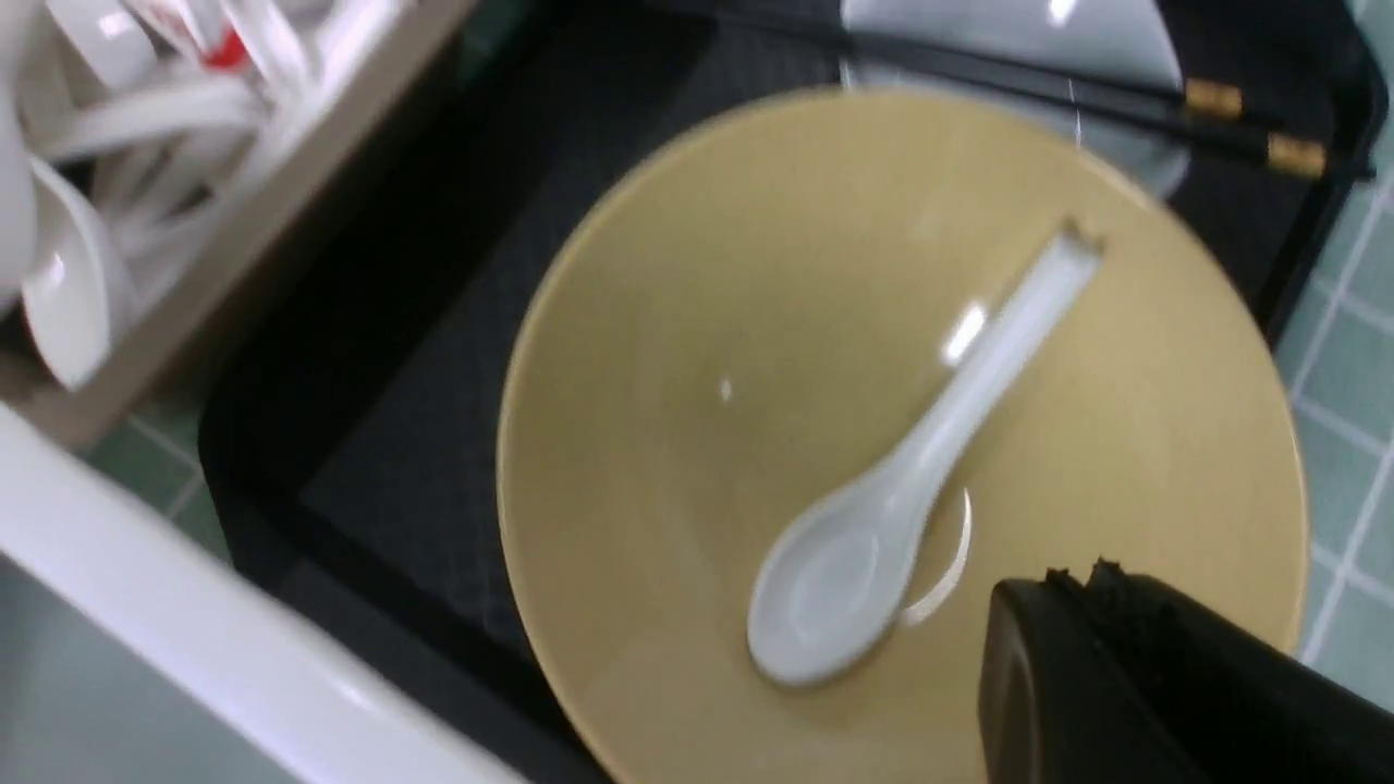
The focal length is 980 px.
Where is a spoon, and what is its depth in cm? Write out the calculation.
Location: (850, 556)
Opposite edges: (768, 677), (1078, 229)
Apparent size = √((1078 − 768)² + (677 − 229)²) = 545 px
Physical size ≈ 17.4 cm
Distance from the camera = focal length × physical size ÷ apparent size = 980 × 17.4 ÷ 545 = 31.3 cm
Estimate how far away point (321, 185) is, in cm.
29.1
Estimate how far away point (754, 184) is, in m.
0.32
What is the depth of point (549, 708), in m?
0.31
